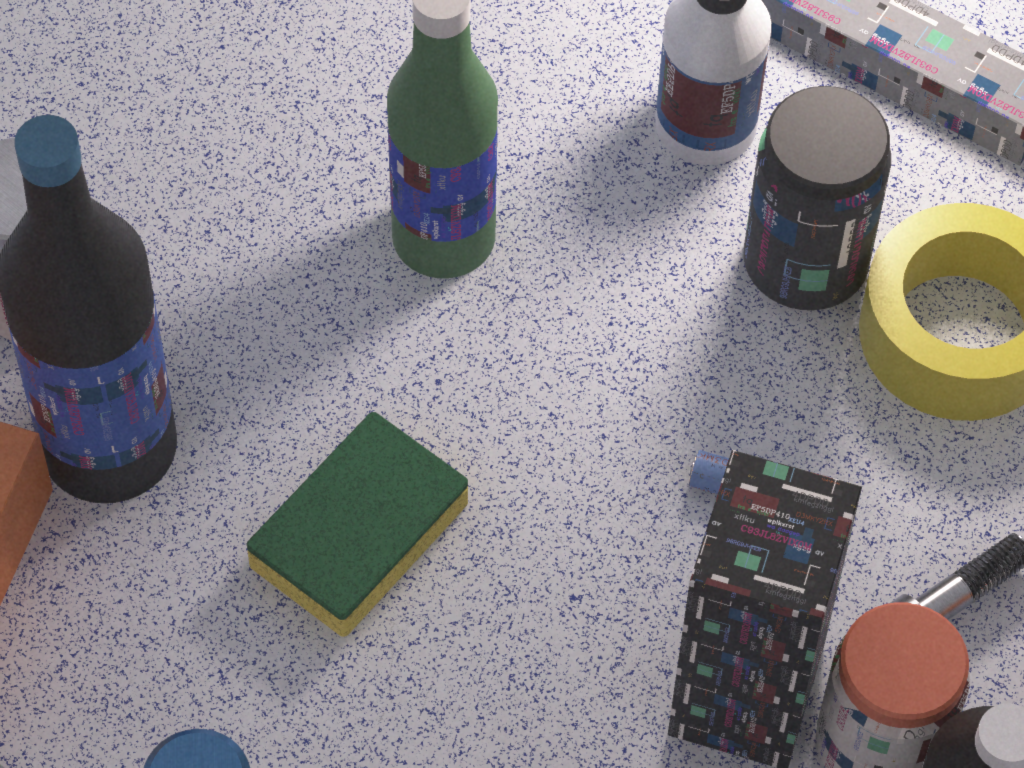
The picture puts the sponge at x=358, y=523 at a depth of 1.7 m.
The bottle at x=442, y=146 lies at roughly 1.7 m from the camera.
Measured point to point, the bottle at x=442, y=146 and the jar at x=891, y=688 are 0.4 m apart.
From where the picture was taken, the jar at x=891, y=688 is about 1.6 m away.
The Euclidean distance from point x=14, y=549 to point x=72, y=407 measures 0.1 m.
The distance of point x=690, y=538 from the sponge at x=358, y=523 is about 0.2 m.
